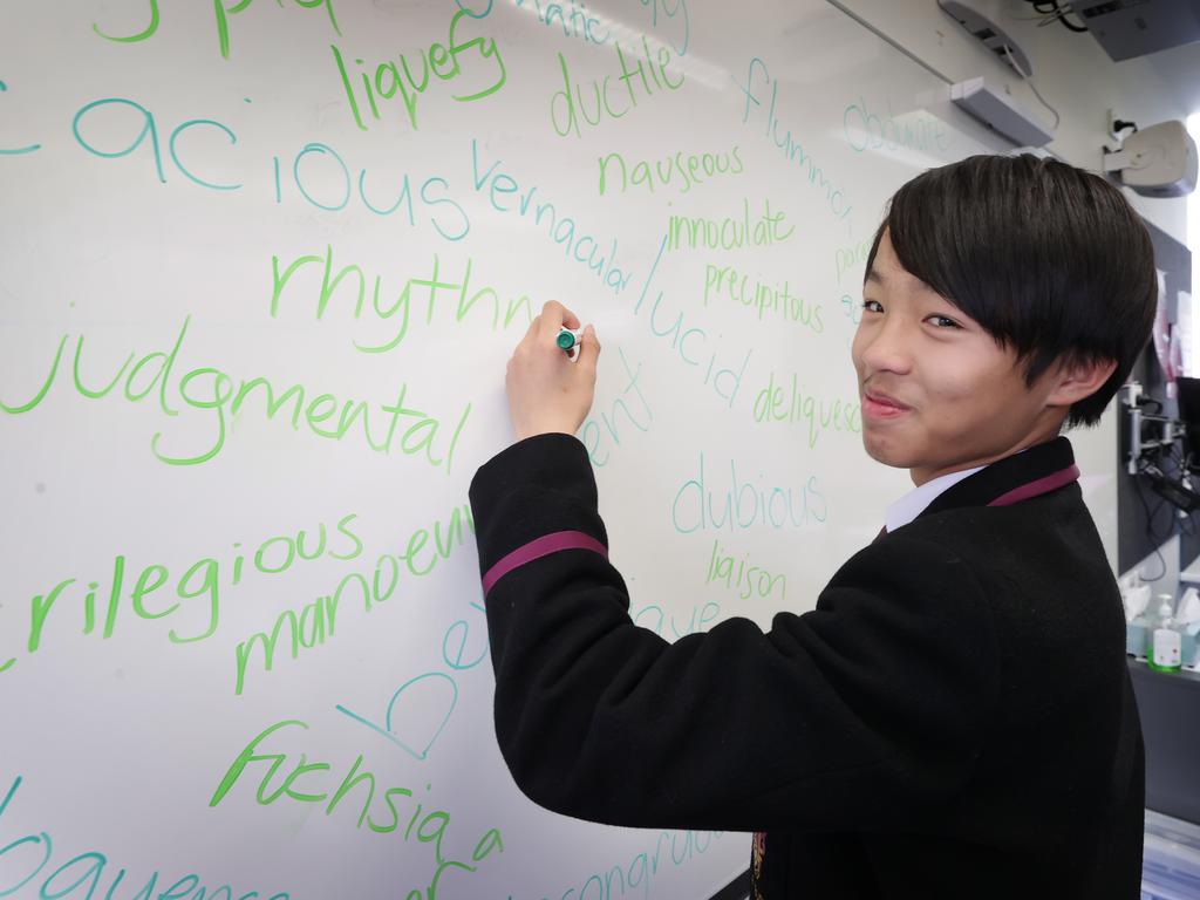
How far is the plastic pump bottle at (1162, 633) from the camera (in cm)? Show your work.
Endpoints: (1164, 594), (1164, 672)
Physical size ≈ 16.8 cm
Size in pixels = 672 - 594 = 78 px
Focal length ≈ 740 px
Depth = focal length * physical size / size in pixels = 740 * 16.8 / 78 = 159.4 cm
